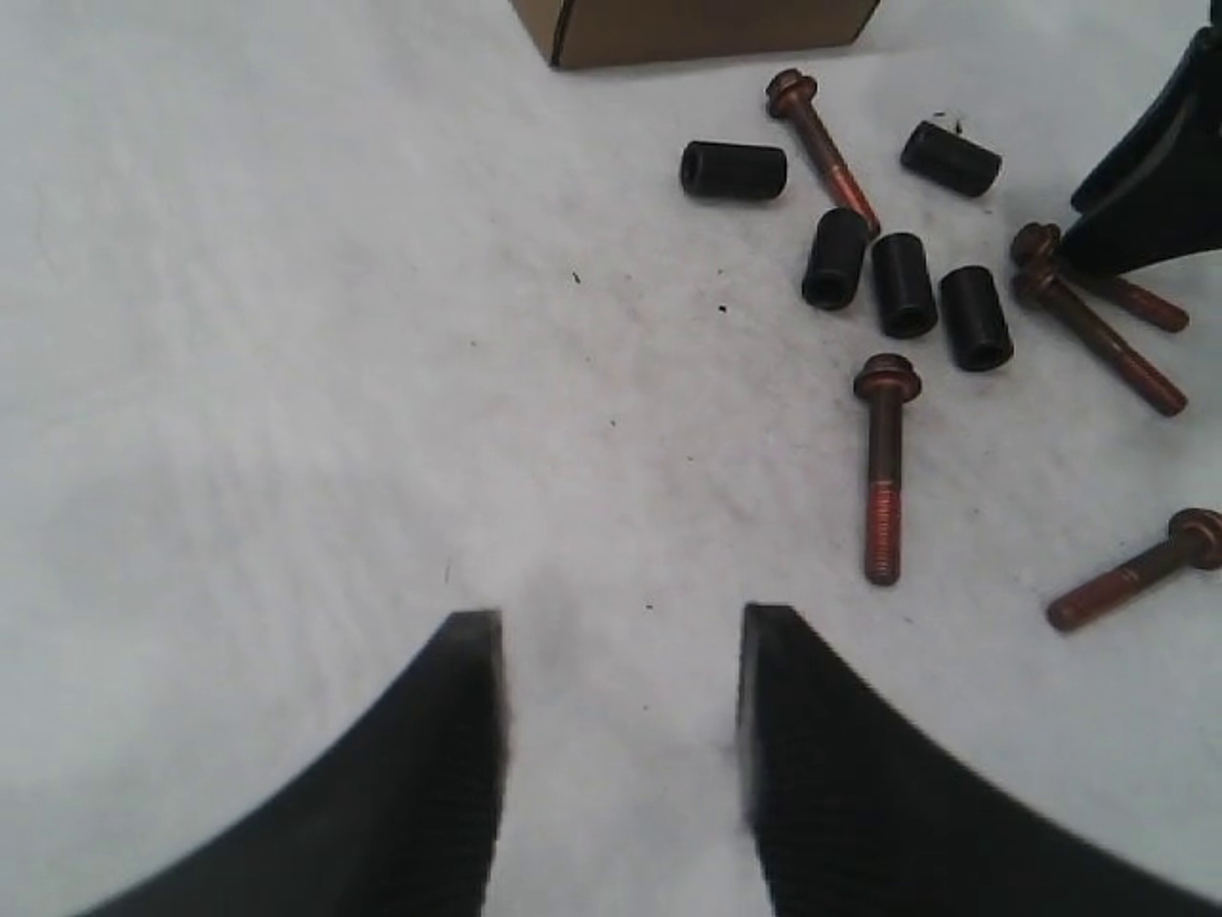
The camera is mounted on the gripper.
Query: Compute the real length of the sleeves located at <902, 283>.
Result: Approximately 37 mm.
